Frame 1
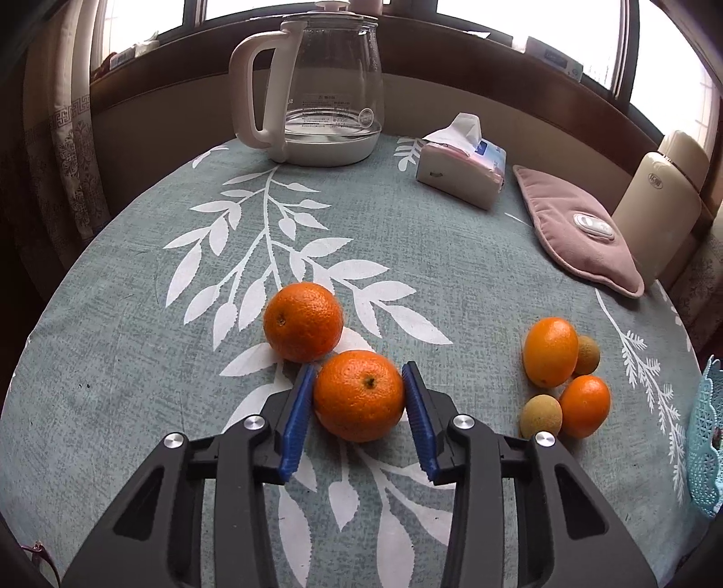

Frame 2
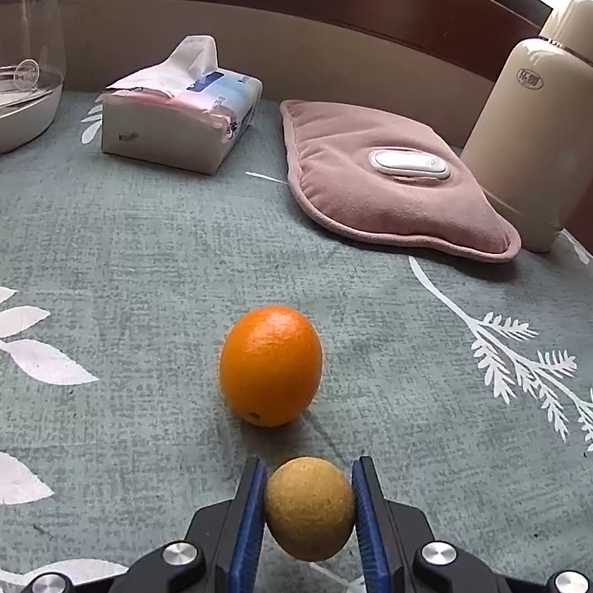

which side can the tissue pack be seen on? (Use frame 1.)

right

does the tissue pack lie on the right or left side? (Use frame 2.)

left

